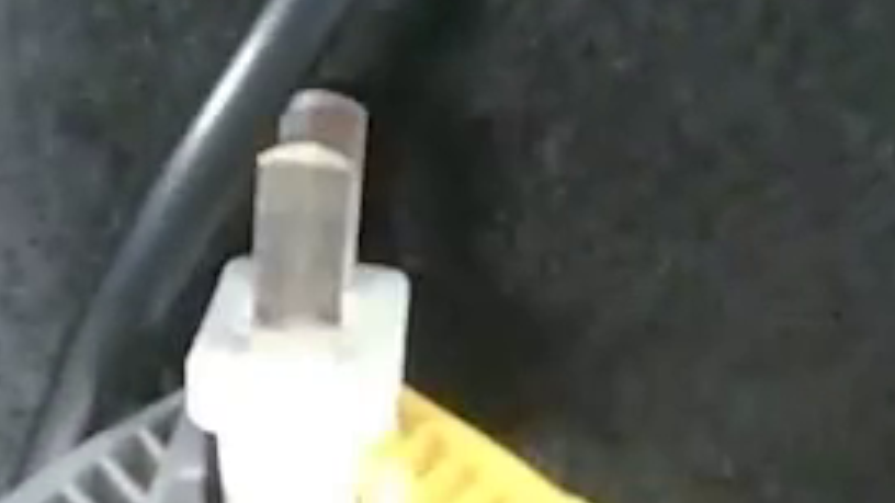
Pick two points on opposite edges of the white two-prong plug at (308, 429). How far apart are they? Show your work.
True size ≈ 1.4 cm
Opposite edges: (188, 408), (376, 441)
Size in pixels = √((376 − 188)² + (441 − 408)²) = 191 px
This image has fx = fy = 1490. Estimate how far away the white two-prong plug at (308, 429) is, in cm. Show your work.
Depth = focal length × true size / size in pixels = 1490 × 1.4 / 191 = 10.9 cm
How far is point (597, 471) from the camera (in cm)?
13.0
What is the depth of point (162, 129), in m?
0.121
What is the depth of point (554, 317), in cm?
12.6
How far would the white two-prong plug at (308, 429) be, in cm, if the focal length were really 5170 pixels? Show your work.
Depth = focal length × true size / size in pixels = 5170 × 1.4 / 191 = 37.9 cm
